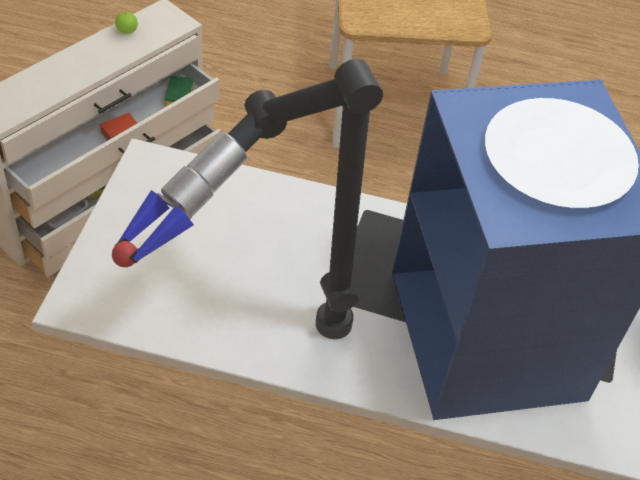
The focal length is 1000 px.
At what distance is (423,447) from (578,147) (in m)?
1.18

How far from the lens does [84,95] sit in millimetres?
2545

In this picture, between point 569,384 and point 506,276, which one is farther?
point 569,384

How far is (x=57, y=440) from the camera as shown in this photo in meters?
2.44

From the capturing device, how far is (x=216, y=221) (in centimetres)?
200.8

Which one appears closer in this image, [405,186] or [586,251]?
[586,251]

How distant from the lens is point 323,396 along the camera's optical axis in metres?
1.77

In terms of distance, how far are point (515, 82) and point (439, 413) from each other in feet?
6.40

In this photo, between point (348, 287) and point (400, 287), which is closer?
point (348, 287)

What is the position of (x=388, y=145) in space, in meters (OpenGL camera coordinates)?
(0.218, 0.301, -3.188)

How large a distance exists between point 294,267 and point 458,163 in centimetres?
54.8

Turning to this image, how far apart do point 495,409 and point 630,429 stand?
0.24 metres

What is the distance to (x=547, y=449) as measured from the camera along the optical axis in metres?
1.73

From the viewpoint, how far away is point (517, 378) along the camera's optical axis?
169.0 centimetres

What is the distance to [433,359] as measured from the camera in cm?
182.8

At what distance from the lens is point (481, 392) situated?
170.6cm

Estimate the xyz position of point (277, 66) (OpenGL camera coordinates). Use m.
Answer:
(-0.144, 0.588, -3.392)

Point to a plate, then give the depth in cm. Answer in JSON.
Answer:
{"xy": [561, 152], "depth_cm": 152.1}
